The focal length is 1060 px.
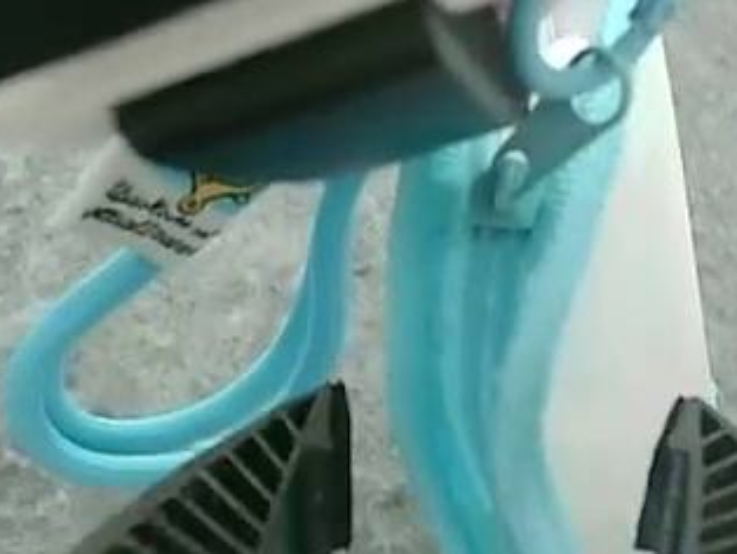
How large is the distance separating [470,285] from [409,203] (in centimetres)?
1.5

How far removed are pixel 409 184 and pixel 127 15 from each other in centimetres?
7.3

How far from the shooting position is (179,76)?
3.40 inches

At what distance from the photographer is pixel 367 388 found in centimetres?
31.4

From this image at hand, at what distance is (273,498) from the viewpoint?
0.364 feet

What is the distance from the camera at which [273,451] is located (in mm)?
121

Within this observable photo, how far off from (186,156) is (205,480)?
3.5cm

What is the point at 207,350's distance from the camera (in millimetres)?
295

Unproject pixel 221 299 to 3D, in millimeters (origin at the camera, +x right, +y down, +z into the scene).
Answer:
(-42, 6, 306)

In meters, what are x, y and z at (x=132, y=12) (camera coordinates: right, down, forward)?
(-0.017, -0.019, 0.077)

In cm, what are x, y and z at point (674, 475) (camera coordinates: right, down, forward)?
(3.4, 2.2, 11.7)

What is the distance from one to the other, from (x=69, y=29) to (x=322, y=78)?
0.067 ft

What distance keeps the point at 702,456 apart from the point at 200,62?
0.071m

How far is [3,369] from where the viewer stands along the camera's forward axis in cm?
27.3

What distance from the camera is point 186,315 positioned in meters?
0.299

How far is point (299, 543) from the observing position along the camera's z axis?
118mm

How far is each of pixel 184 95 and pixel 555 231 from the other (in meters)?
0.074

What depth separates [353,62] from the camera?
0.282ft
